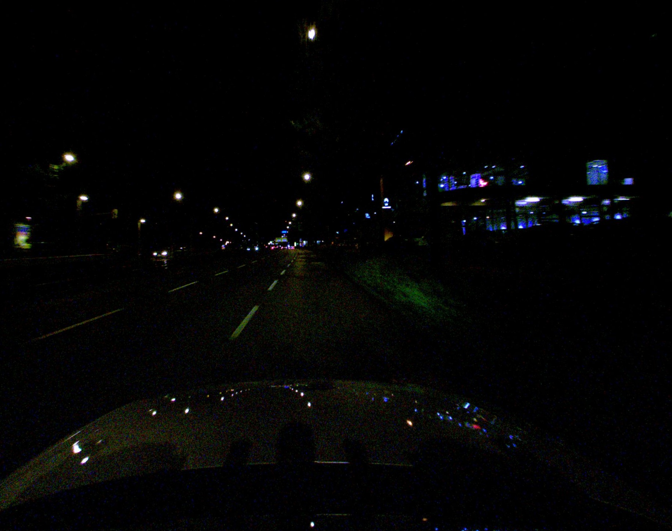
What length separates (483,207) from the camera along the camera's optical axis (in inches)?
1904

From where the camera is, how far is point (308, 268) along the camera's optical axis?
71.5ft

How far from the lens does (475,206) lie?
50477 millimetres

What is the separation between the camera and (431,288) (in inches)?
318

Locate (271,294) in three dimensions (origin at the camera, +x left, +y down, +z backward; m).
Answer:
(1.92, 0.85, -10.66)

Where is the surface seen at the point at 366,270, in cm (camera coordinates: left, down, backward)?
(-106, 16, -1351)

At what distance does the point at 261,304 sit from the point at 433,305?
424 cm

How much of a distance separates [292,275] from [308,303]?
7.68m

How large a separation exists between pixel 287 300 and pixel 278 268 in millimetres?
12326

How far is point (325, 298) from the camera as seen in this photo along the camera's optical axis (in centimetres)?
993

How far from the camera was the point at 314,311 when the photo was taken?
26.8ft

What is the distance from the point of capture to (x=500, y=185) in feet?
125

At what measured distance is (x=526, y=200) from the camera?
46263mm

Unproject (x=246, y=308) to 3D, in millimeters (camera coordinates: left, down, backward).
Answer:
(2090, 990, -8355)

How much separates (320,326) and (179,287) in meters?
7.51

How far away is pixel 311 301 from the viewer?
9422 millimetres

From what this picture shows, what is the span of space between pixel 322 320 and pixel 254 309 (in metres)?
1.92
